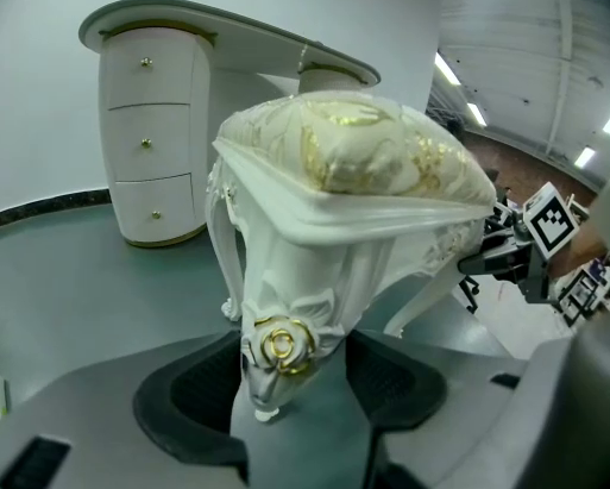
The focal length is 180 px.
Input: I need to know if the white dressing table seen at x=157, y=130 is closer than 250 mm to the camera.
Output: Nope.
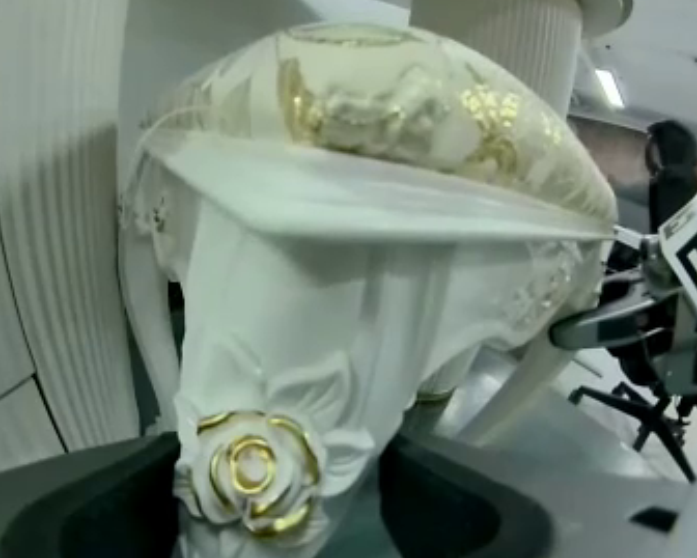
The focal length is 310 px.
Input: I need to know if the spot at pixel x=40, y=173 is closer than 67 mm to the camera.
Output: Nope.
